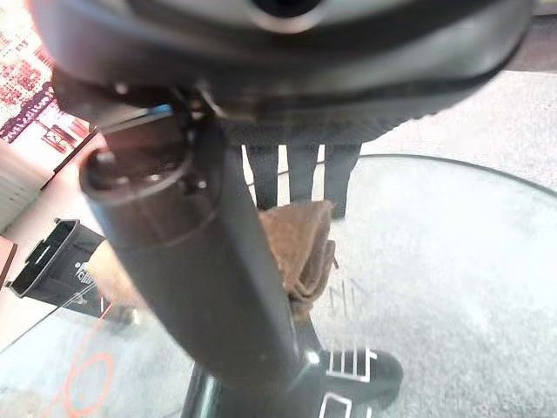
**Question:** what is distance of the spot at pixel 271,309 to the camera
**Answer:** Roughly 8.7 centimeters

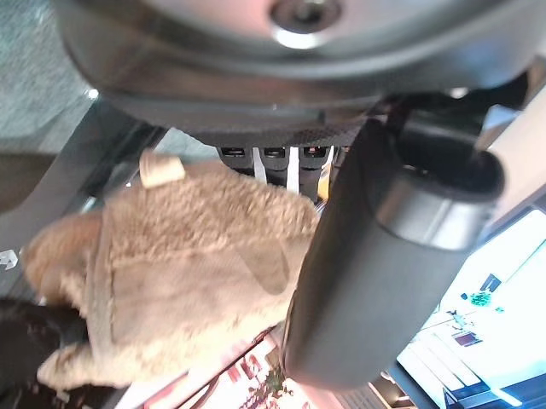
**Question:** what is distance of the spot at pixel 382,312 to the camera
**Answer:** Roughly 6.8 centimeters

